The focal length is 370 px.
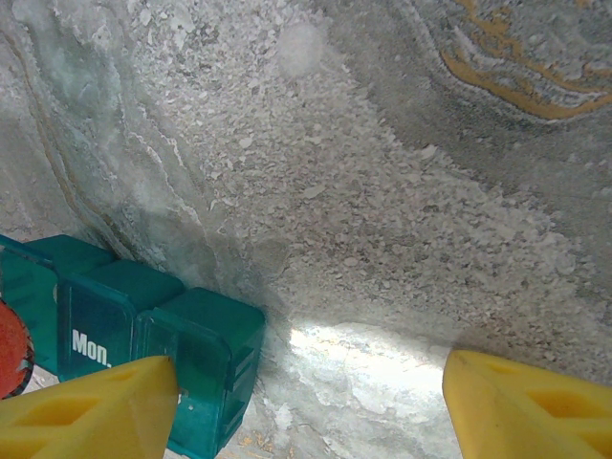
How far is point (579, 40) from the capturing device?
0.071 m

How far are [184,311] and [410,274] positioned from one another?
59 millimetres

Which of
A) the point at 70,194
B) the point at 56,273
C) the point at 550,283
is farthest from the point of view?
the point at 70,194

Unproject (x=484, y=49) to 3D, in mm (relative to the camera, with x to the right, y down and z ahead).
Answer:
(37, -37, 76)

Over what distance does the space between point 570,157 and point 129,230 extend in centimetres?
12.3

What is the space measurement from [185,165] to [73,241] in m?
0.052

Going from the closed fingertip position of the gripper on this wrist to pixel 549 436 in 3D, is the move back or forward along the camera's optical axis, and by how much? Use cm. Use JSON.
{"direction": "back", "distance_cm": 3.8}

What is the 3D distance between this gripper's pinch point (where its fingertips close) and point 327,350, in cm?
1.3

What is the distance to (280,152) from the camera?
0.320ft

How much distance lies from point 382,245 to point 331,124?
3.2 centimetres

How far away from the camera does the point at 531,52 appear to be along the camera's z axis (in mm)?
74

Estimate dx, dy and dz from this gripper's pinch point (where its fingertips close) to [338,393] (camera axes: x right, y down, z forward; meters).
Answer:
(0.008, 0.012, 0.014)

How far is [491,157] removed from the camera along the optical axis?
0.264 ft

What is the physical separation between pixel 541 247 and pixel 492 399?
0.034m

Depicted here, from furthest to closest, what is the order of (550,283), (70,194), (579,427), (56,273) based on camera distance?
(70,194) → (56,273) → (550,283) → (579,427)

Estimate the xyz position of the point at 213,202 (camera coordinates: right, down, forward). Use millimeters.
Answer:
(-27, -8, 108)

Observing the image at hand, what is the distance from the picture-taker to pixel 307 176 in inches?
3.79

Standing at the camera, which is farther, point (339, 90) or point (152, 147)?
point (152, 147)

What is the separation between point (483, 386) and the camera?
0.075 metres

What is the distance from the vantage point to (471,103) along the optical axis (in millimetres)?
79

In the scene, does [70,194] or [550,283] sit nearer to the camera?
[550,283]

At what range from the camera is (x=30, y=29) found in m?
0.119

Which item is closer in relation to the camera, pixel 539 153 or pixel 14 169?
pixel 539 153

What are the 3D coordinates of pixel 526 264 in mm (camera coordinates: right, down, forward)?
(49, 8, 82)

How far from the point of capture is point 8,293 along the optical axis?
0.384ft

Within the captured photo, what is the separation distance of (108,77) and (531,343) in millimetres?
136

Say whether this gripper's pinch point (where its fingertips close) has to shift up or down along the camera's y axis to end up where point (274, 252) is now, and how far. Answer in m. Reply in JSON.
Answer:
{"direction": "up", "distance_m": 0.029}
